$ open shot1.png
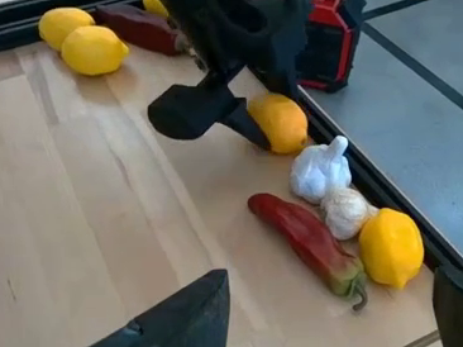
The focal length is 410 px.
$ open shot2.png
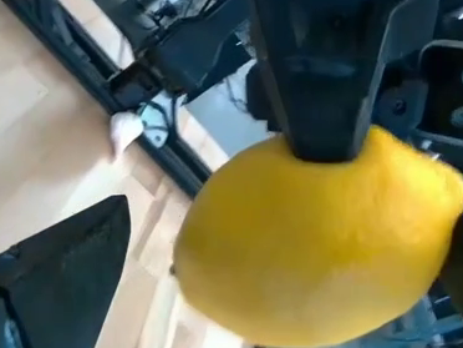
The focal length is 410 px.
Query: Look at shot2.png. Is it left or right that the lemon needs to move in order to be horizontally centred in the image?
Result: Left
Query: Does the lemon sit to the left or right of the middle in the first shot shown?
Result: Left
